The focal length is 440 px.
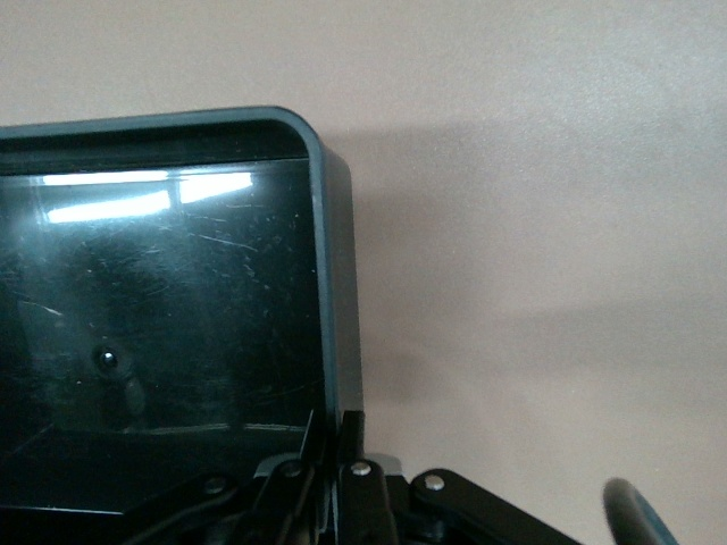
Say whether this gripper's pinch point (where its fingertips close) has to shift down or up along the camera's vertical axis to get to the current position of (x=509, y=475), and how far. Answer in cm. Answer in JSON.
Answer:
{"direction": "down", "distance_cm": 5.1}

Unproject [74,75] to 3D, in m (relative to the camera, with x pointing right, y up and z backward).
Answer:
(-0.147, 0.100, -0.219)

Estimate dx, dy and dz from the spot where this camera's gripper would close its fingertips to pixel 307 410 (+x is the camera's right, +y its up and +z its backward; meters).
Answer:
(-0.021, -0.014, -0.073)

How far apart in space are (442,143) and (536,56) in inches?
2.13

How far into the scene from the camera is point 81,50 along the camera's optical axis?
0.709 feet

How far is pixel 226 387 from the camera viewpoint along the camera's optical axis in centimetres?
23.9

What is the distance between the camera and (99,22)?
0.695 ft

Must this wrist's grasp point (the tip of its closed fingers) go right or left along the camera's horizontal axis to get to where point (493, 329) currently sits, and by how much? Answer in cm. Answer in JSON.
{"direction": "right", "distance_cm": 7.5}

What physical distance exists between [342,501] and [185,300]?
0.157 m

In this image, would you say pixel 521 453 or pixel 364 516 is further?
pixel 521 453

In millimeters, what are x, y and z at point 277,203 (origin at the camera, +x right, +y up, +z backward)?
(-42, 33, -208)

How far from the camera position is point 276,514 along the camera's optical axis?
92 mm

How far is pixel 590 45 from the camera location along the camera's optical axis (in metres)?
0.188

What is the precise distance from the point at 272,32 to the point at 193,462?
8.98 inches

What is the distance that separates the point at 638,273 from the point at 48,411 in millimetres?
331

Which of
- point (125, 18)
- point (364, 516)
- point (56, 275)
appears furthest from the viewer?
point (56, 275)

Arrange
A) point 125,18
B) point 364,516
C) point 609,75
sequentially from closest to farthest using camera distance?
point 364,516
point 609,75
point 125,18

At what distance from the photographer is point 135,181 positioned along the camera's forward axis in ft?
0.694

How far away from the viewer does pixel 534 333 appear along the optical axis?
0.220 meters

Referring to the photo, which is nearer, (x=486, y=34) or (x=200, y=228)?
(x=486, y=34)

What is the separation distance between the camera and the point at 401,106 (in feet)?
0.669

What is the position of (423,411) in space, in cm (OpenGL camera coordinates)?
(3.1, -7.5, -23.8)

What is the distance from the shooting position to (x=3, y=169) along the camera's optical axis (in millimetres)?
204

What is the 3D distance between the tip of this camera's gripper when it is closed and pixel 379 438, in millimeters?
88

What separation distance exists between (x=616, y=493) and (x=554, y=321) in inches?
4.05

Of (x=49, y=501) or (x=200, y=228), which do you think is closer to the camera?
(x=200, y=228)

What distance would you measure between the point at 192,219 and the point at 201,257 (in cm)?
1.9
